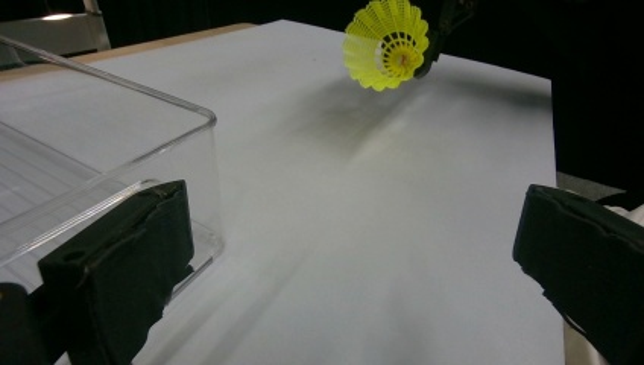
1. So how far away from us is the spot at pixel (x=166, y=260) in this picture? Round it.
7cm
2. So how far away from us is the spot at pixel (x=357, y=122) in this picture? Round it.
33cm
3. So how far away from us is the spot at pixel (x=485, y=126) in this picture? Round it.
35cm
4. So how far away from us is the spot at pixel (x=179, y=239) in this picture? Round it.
8cm
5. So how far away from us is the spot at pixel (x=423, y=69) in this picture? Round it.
29cm
